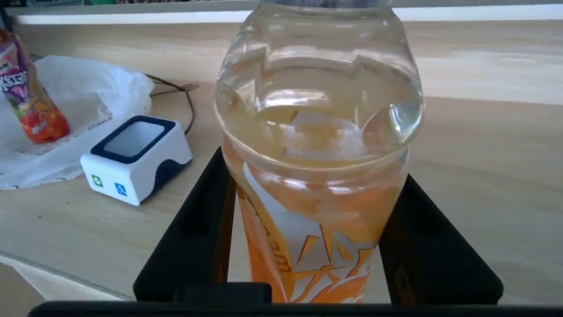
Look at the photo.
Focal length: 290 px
The camera's distance to the point at (429, 107) comes out to 0.507 meters.
The camera's distance to the point at (152, 166) comes out to 0.373 meters.
The camera's distance to the point at (37, 290) comes out to 0.343 meters.
